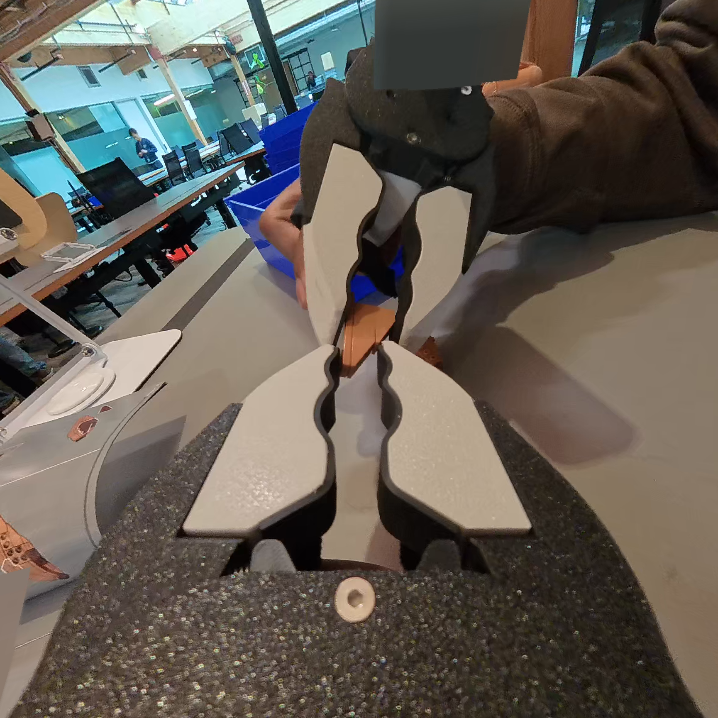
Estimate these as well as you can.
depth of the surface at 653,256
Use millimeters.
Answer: It's 277 millimeters away.
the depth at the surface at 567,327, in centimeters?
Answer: I'd say 24.6 centimeters.
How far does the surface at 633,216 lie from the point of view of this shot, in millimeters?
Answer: 306 millimeters from the camera.
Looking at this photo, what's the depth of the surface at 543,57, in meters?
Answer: Estimated at 1.345 meters.
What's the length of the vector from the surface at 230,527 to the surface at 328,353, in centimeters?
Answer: It comes to 6.6 centimeters.
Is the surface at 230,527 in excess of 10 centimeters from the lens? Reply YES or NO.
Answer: NO.
